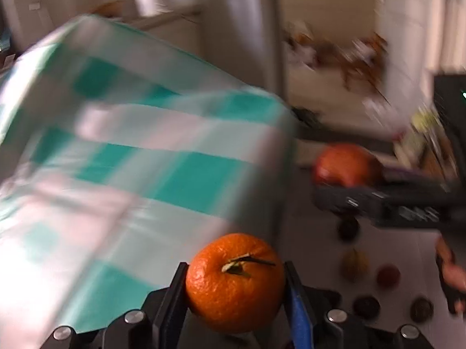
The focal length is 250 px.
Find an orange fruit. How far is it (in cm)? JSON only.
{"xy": [234, 278], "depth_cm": 9.3}
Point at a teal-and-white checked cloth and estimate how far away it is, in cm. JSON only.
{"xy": [65, 194], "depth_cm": 19.6}
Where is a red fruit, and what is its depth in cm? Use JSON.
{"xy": [343, 164], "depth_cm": 17.2}
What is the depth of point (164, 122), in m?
0.239
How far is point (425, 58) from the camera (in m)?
0.940
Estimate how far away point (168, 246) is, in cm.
14.2
